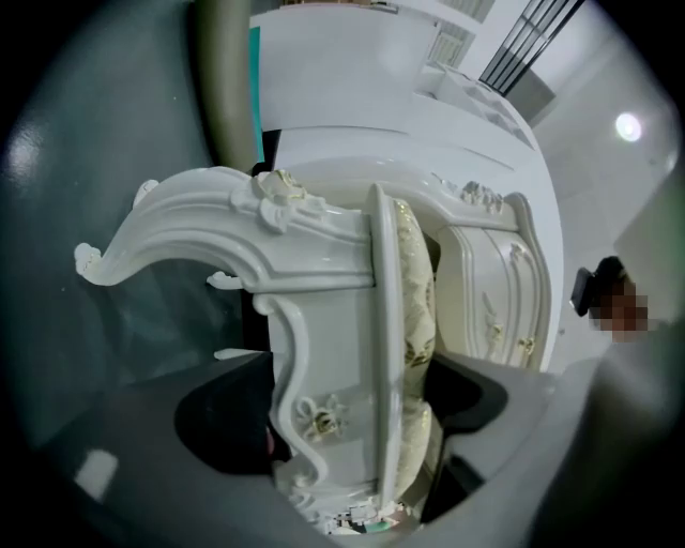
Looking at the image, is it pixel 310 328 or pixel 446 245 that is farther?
pixel 446 245

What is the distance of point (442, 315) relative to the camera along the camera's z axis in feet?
0.57

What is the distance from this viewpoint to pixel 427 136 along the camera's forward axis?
2.231 feet

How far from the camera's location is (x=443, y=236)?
0.20 metres

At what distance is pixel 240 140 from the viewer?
34.3 cm

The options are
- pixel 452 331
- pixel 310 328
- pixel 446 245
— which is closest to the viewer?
pixel 310 328

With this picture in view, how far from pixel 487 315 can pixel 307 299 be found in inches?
8.33

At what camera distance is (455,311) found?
16.2 cm

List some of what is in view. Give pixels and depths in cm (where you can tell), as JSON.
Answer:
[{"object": "carved apron", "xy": [309, 412]}, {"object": "cushion", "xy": [415, 322], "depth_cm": 7.1}]

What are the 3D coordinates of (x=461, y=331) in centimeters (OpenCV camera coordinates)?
(13.3, 6.6, 15.6)

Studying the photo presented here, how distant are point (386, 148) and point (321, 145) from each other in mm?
315

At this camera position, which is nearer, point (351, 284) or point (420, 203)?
point (351, 284)

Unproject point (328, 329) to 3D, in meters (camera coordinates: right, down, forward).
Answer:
(-0.008, 0.026, 0.072)

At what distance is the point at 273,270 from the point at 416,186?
0.606 feet

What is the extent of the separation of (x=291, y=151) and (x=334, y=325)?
82.7 cm

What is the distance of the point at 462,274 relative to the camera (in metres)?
0.16

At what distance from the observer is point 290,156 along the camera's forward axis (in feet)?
2.00

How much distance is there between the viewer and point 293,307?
0.07 meters
